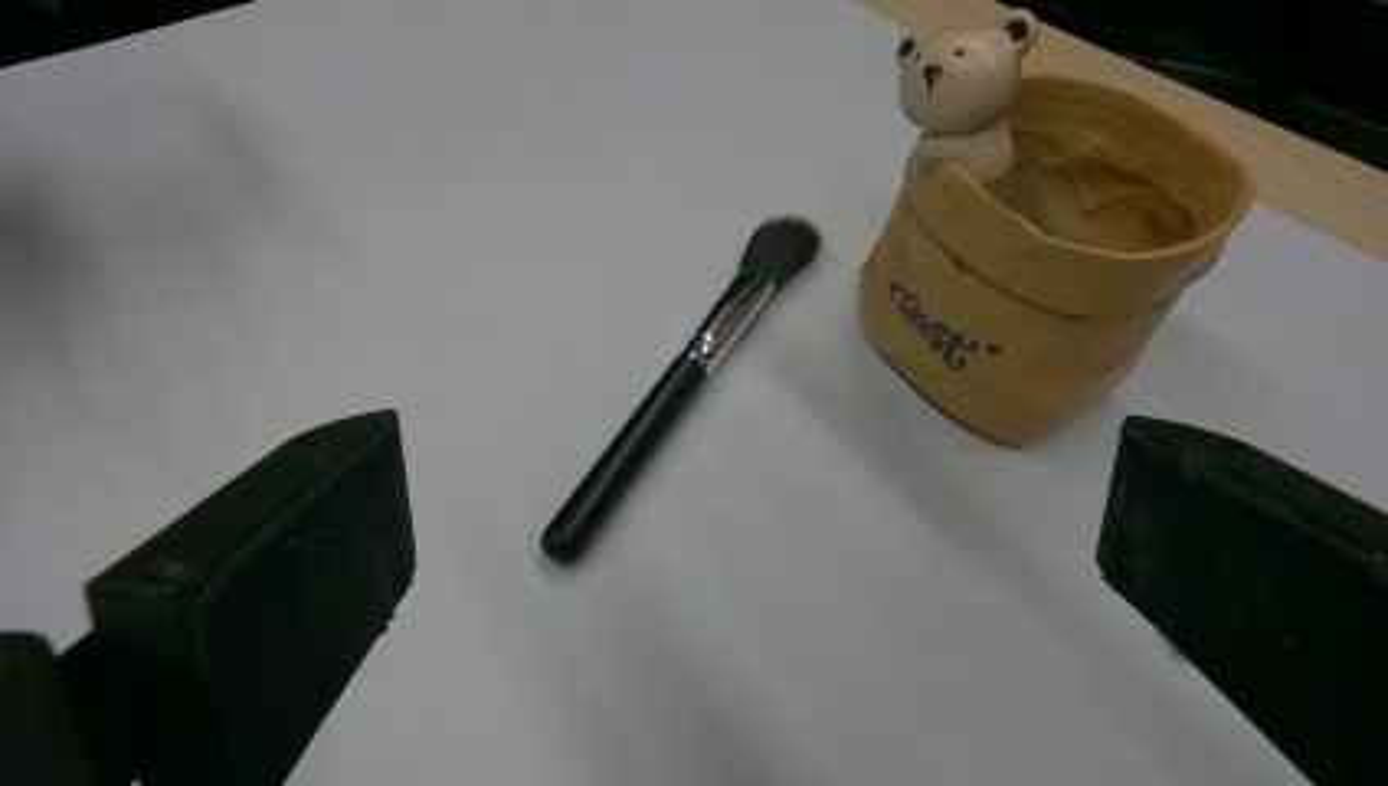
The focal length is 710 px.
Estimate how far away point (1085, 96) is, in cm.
19.4
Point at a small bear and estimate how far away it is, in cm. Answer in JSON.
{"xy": [960, 63], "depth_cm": 16.0}
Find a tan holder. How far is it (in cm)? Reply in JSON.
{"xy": [1022, 280], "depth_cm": 16.8}
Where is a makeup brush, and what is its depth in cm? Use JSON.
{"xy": [784, 247], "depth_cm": 25.3}
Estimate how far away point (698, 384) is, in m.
0.224
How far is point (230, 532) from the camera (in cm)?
6.1
